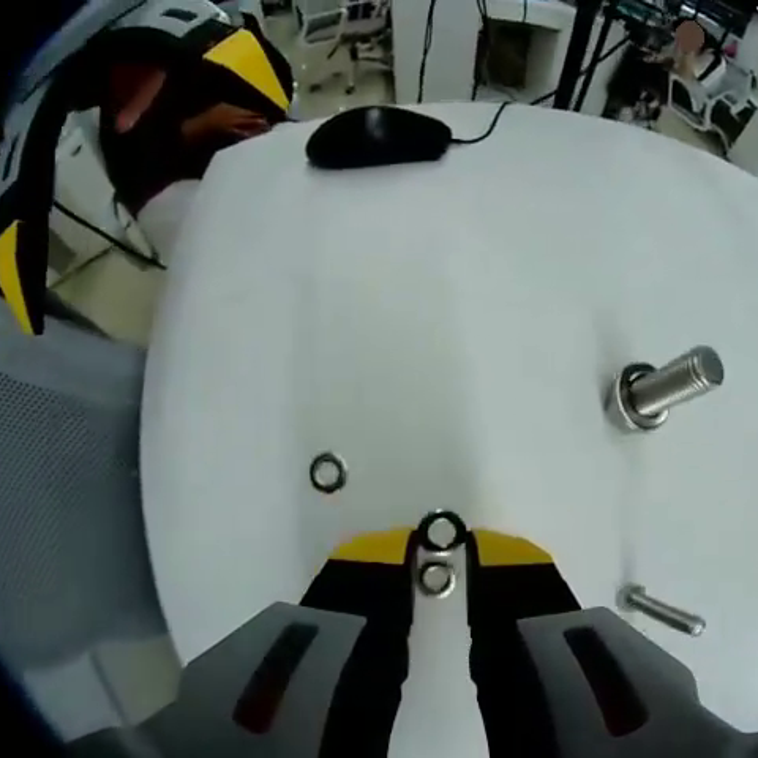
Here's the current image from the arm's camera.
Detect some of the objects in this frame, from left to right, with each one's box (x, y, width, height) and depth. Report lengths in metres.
- black computer mouse: [306, 106, 146, 63], 0.187 m
- large silver bolt: [606, 346, 119, 85], 0.130 m

